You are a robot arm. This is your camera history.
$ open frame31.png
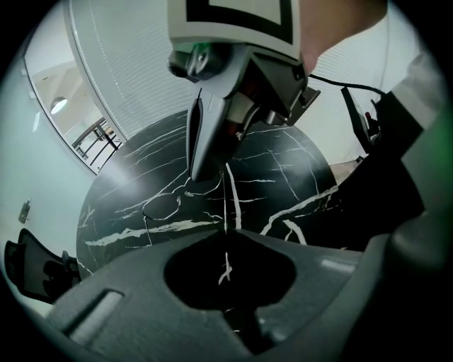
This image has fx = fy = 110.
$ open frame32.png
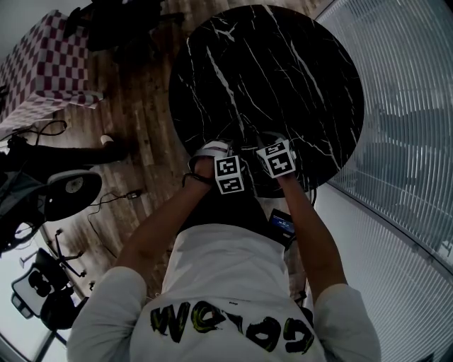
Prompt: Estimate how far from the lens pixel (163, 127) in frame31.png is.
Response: approximately 39.9 cm

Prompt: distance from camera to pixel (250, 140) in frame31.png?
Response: approximately 24.0 cm

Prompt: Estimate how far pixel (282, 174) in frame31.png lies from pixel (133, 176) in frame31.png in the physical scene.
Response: approximately 35.2 cm

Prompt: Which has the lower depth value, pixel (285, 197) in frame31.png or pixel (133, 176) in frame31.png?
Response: pixel (285, 197) in frame31.png

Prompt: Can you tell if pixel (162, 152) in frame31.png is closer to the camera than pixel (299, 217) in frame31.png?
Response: no

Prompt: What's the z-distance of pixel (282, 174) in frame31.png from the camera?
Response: approximately 17.1 cm

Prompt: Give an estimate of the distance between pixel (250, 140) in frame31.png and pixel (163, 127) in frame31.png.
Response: approximately 38.5 cm

